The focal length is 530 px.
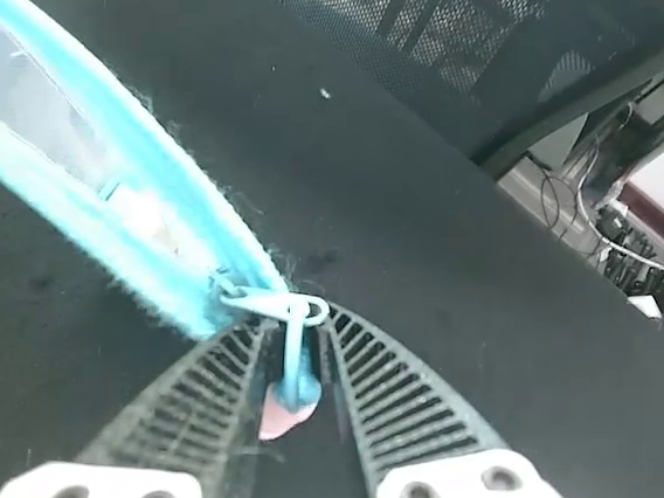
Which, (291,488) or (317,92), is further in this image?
(317,92)

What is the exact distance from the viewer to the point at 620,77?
1.222 feet

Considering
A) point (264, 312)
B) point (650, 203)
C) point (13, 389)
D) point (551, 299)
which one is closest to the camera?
point (264, 312)

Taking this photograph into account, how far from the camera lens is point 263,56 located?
408 mm

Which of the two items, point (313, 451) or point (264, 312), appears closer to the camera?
point (264, 312)

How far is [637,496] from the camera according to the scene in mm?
317

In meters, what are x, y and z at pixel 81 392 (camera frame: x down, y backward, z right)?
(0.070, -0.268, -0.123)

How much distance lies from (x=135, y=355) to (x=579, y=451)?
0.267 metres

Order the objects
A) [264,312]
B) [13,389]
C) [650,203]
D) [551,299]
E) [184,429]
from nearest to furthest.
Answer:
1. [184,429]
2. [264,312]
3. [13,389]
4. [551,299]
5. [650,203]

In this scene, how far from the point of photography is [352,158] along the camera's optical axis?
382 mm

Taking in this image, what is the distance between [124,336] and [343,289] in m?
0.127

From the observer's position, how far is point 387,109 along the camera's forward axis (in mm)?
417

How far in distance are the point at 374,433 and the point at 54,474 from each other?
0.161 feet

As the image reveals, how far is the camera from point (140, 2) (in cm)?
40.0

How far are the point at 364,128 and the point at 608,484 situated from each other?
288 mm

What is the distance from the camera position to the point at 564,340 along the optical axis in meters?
0.357

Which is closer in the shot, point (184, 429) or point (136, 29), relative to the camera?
point (184, 429)

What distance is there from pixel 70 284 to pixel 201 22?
0.229 meters

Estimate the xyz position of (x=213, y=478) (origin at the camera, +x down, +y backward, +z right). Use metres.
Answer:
(0.035, -0.083, -0.018)

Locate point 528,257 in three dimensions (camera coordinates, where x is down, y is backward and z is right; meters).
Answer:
(0.007, -0.384, 0.146)

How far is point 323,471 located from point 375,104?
0.272m

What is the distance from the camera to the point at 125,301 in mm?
294

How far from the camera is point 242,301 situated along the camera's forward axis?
134mm
